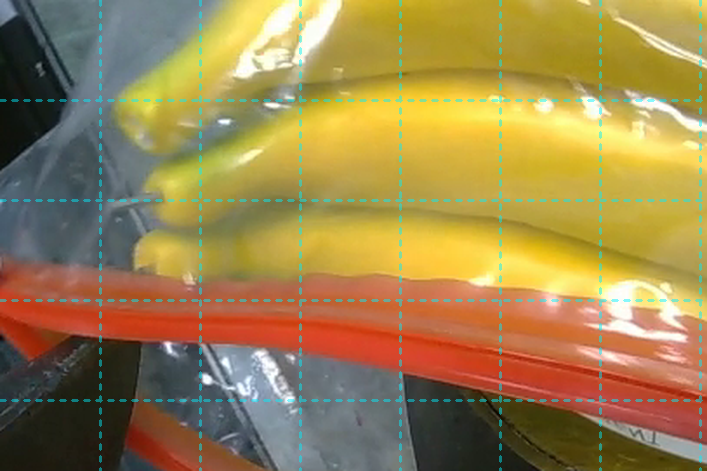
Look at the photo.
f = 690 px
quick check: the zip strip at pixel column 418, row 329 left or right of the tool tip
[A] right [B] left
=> A
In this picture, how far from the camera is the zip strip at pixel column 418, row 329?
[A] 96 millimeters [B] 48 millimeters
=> A
